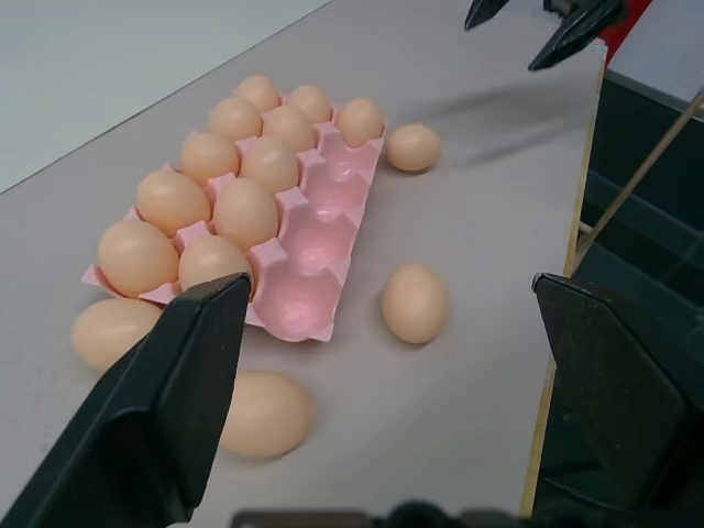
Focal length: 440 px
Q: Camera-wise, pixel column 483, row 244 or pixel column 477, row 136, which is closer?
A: pixel column 483, row 244
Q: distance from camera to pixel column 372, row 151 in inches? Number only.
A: 13.1
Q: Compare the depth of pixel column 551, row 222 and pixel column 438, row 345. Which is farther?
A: pixel column 551, row 222
